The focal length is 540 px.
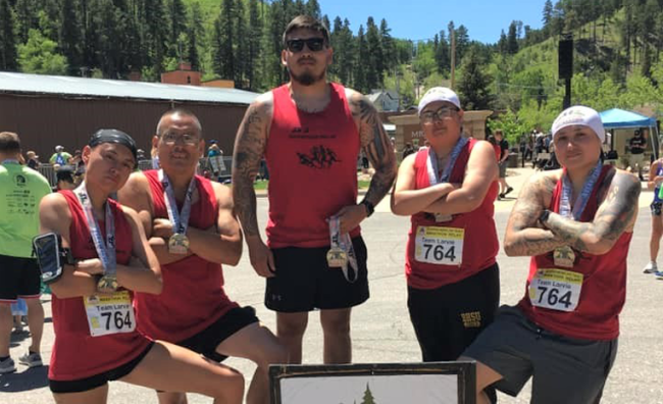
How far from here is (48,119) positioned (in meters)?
26.8

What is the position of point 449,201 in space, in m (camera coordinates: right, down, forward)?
(0.66, 0.00, 3.04)

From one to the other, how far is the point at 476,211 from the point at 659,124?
107ft

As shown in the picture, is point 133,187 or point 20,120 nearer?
point 133,187

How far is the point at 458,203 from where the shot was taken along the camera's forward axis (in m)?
3.03

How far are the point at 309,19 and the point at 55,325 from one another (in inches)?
85.8

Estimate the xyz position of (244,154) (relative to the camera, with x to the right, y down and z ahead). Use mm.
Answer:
(-531, -289, 3301)

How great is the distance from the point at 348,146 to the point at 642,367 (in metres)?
3.24

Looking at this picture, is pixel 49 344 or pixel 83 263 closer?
pixel 83 263

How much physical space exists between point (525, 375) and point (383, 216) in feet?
38.2

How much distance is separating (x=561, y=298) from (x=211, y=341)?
1890 mm

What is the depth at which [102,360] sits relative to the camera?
8.63ft

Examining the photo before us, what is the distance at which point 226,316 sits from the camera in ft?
10.3

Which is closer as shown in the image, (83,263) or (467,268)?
(83,263)

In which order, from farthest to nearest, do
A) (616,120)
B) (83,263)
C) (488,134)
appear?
(488,134) > (616,120) > (83,263)

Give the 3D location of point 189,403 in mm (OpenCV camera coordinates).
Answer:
(-1094, 1548, 4164)

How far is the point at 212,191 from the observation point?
3.32 meters

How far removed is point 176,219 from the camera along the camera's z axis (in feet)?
9.93

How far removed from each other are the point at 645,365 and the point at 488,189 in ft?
8.70

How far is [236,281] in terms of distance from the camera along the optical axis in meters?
8.05

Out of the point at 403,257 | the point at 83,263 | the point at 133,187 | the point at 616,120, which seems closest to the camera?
the point at 83,263

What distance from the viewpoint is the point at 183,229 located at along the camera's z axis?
2990 millimetres

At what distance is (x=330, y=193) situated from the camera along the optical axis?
3.25 meters
